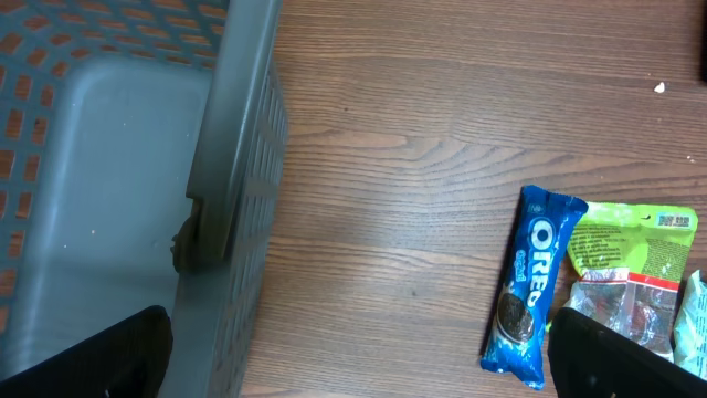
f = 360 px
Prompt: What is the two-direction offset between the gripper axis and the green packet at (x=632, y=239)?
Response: 280 millimeters right, 121 millimeters down

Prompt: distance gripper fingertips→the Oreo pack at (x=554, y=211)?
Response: 331 millimeters

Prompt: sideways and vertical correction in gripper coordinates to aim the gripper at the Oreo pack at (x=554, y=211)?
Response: 200 millimeters right, 96 millimeters down

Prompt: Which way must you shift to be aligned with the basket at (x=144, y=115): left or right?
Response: left

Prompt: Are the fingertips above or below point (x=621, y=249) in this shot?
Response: below

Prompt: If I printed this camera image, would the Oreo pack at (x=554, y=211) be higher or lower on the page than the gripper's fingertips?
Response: higher

